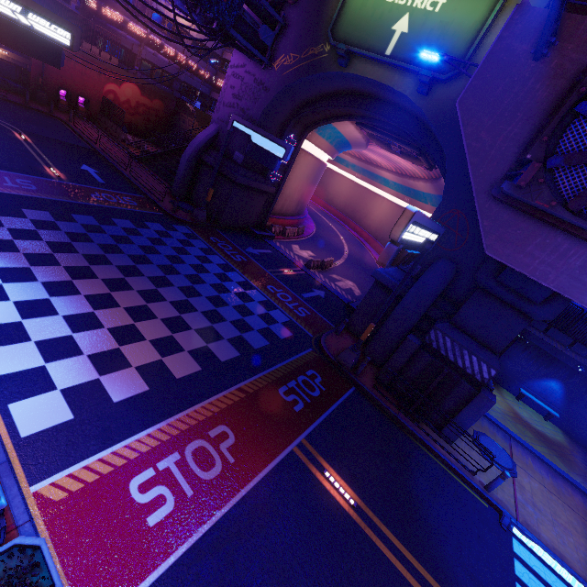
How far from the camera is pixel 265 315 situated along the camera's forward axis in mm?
14727

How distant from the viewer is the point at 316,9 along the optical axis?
55.3 feet

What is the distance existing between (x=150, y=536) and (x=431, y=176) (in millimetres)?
36053

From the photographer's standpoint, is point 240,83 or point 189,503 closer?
point 189,503

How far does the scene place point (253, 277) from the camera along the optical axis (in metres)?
17.8

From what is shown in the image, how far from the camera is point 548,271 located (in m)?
8.52

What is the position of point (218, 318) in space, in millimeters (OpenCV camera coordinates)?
(-3223, 1088, 12656)

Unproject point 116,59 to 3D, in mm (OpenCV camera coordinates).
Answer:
(-18498, -24552, 30750)

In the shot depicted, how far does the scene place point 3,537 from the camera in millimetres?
4320

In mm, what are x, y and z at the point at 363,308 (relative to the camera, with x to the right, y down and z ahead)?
(3963, 855, 16578)

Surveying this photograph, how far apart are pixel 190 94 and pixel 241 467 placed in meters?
42.0

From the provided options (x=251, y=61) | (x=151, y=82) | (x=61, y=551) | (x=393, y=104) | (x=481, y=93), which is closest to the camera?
(x=61, y=551)

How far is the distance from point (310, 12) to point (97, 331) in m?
20.5

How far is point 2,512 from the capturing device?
4191mm

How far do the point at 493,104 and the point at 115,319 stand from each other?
13795mm

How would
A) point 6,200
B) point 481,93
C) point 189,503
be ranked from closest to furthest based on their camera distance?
point 189,503 < point 481,93 < point 6,200

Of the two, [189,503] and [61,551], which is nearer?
[61,551]

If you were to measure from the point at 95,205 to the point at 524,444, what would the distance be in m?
26.1

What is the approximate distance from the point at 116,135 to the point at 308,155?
20.0 metres

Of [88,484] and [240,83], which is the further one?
[240,83]

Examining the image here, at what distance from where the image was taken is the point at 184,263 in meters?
15.3

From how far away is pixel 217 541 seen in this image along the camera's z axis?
612cm

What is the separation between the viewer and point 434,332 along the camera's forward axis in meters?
12.9
